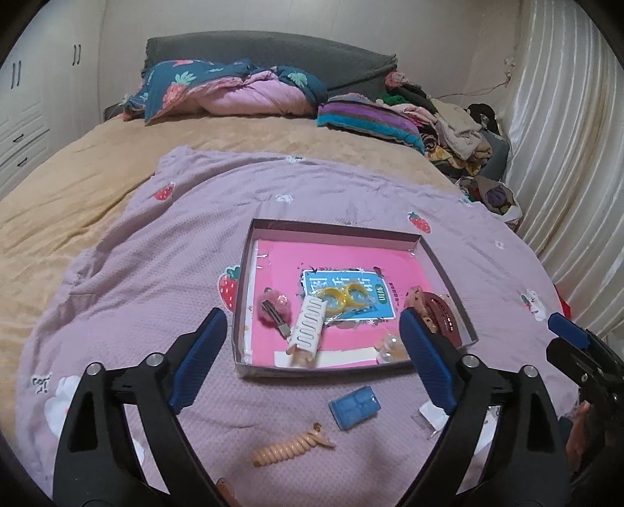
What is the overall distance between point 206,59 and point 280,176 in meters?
1.72

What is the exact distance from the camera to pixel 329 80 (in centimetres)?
159.1

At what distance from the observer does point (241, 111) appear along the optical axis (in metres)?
1.03

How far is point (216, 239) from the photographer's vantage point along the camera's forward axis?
346 mm

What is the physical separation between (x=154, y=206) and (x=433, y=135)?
1.76 meters

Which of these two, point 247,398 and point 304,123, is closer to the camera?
point 247,398

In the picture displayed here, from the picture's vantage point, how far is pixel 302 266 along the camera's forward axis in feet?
1.15

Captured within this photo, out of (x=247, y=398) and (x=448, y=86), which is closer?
(x=247, y=398)

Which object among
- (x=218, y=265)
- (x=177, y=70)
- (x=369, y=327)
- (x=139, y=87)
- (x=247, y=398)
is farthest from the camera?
(x=139, y=87)

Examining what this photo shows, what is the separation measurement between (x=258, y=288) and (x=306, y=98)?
1.16 meters

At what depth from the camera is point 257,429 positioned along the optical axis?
0.579 feet

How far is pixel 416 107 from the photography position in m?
1.40

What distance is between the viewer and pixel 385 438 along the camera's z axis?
7.19 inches

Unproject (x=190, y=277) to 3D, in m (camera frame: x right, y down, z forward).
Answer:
(-0.160, 0.038, 0.287)

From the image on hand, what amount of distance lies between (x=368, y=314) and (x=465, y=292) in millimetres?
214

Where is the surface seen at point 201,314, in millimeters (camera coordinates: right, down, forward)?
(-130, 78, 257)

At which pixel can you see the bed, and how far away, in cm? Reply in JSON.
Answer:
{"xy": [117, 164], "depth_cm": 53.6}

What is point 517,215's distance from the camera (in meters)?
1.18
